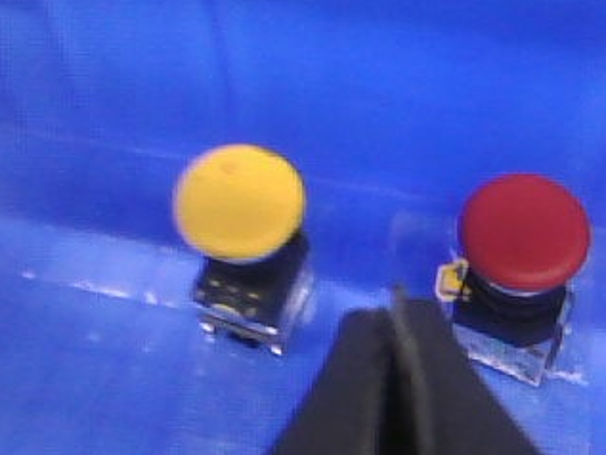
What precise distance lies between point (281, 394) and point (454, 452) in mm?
237

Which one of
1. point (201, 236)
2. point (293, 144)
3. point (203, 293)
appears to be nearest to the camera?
point (201, 236)

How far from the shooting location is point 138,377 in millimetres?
321

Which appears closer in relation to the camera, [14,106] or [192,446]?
[192,446]

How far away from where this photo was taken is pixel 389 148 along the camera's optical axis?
1.094 feet

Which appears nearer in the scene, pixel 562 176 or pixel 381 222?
pixel 562 176

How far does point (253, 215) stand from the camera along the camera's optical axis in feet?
0.891

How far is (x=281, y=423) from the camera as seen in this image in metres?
0.311

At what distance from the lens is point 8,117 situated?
37.8 centimetres

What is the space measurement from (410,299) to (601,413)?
0.213 m

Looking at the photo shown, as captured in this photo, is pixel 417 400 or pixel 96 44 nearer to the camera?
pixel 417 400

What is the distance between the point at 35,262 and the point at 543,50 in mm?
195

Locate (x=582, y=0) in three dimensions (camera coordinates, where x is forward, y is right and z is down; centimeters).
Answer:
(25.2, 7.8, -6.3)

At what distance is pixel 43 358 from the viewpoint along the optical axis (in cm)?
32.7

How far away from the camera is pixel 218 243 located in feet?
0.884

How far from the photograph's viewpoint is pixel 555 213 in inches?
10.36

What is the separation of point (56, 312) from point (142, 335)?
0.105 feet

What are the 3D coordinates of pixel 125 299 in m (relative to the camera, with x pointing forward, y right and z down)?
(0.340, -0.061, 0.024)

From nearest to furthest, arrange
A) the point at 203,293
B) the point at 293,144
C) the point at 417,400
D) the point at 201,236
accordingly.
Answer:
the point at 417,400 → the point at 201,236 → the point at 203,293 → the point at 293,144

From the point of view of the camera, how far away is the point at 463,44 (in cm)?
27.9

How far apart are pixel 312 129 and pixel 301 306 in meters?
0.063

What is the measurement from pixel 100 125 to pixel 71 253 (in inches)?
2.01

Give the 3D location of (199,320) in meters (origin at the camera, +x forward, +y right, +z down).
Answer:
(0.332, -0.035, 0.031)
